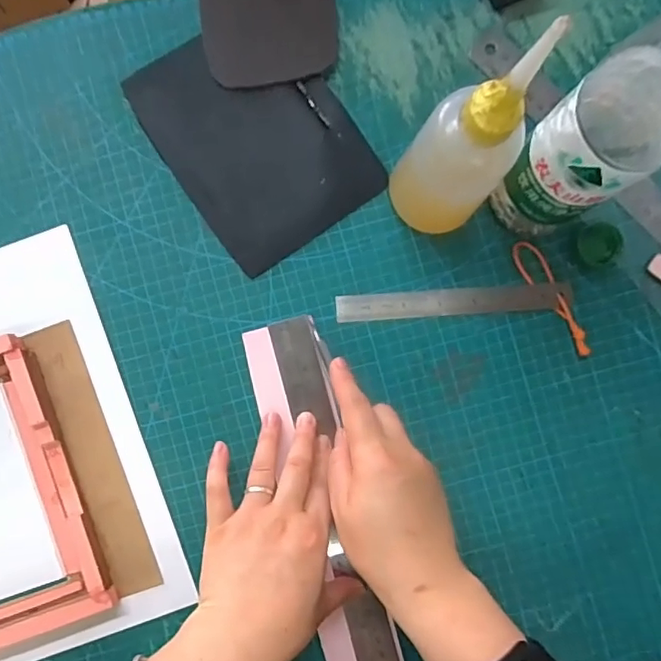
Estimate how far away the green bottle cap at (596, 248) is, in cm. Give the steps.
Endpoints: (574, 245), (623, 245)
Actual size ≈ 3.4 cm
Size in the image = 623 - 574 = 49 px
Focal length ≈ 560 px
Depth = focal length · actual size / size in the image = 560 · 3.4 / 49 = 38.9 cm
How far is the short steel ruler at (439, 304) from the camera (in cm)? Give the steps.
Endpoints: (335, 310), (571, 296)
Actual size ≈ 17.2 cm
Size in the image = √((571 - 335)² + (310 - 296)²) = 236 px
Depth = focal length · actual size / size in the image = 560 · 17.2 / 236 = 40.8 cm
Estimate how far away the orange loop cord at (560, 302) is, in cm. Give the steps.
Endpoints: (517, 242), (589, 355)
Actual size ≈ 9.7 cm
Size in the image = √((589 - 517)² + (355 - 242)²) = 134 px
Depth = focal length · actual size / size in the image = 560 · 9.7 / 134 = 40.5 cm
